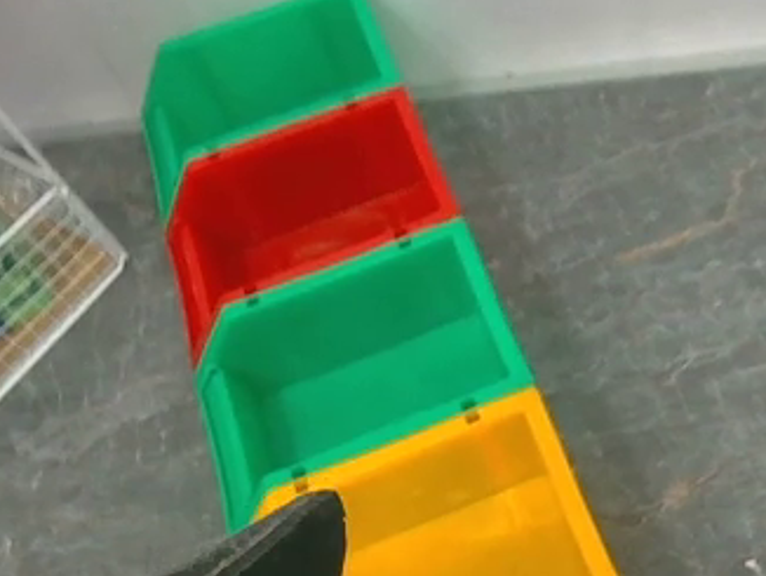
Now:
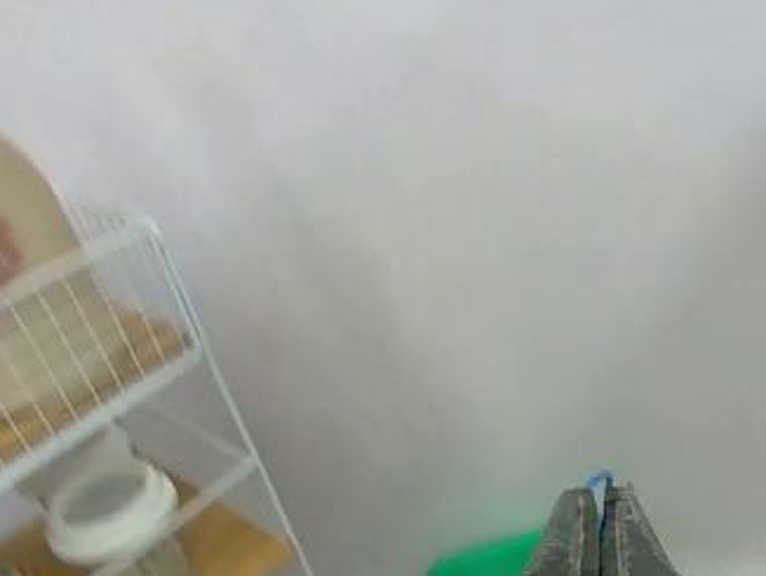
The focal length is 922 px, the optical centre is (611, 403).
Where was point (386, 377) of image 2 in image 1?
out of view
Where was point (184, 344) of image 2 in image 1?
out of view
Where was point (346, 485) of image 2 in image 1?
out of view
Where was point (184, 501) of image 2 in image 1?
out of view
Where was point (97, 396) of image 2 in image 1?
out of view
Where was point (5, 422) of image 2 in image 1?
out of view
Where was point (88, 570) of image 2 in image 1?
out of view
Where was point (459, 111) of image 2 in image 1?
out of view
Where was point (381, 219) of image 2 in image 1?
out of view
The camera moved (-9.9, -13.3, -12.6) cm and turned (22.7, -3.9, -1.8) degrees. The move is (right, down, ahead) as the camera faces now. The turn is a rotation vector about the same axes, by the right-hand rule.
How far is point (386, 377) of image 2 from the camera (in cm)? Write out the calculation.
Match in image 1: out of view, so can't triangulate
Estimated depth: about 74.1 cm
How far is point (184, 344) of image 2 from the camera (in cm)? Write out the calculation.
Match in image 1: out of view, so can't triangulate
Estimated depth: about 50.7 cm
